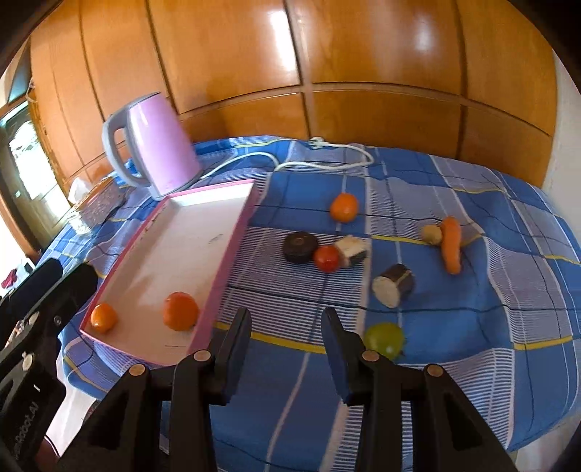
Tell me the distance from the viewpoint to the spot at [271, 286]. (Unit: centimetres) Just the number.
22.8

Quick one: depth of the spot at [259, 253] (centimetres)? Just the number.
26.9

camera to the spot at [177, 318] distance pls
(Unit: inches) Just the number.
7.1

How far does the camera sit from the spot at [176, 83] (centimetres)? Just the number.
42.9

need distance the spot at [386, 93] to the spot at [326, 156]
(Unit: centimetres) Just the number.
21.6

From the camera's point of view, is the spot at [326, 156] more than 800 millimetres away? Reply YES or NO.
NO.

